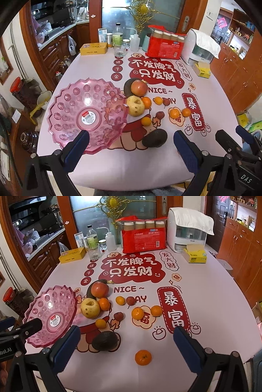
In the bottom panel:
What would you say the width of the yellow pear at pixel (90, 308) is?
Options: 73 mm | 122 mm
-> 73 mm
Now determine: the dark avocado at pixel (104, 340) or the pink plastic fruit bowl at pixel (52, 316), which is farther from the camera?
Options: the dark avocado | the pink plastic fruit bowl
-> the pink plastic fruit bowl
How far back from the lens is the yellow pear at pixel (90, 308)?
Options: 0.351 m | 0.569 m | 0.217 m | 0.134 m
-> 0.351 m
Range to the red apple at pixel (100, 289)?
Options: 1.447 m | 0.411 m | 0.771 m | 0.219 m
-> 0.411 m
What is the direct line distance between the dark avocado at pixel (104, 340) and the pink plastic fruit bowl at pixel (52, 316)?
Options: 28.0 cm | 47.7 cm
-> 28.0 cm
